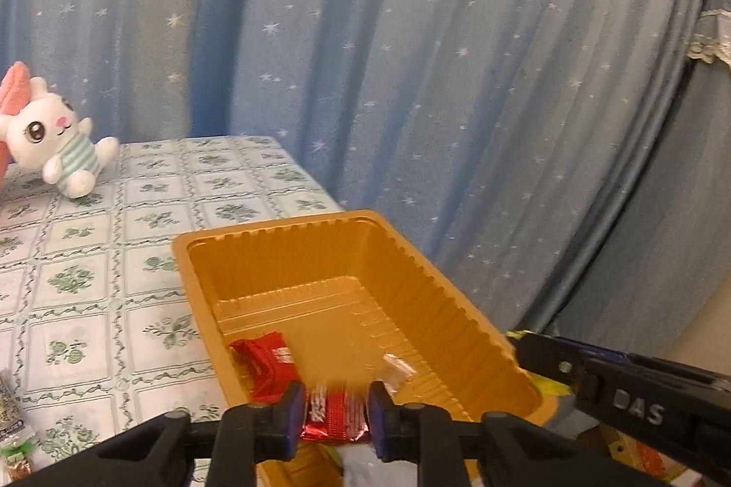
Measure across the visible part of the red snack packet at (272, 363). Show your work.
Real size: about 3.4 cm
Endpoints: (250, 373), (292, 356)
Size in the image = sqrt((292 - 250)^2 + (373 - 356)^2) = 45 px
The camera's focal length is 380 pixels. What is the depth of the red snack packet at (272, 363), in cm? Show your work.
Distance = focal length * real size / size in the image = 380 * 3.4 / 45 = 28.7 cm
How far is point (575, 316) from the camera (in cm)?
101.0
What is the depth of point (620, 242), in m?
0.841
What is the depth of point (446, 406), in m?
0.301
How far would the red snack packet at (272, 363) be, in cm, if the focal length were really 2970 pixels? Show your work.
Distance = focal length * real size / size in the image = 2970 * 3.4 / 45 = 224.4 cm
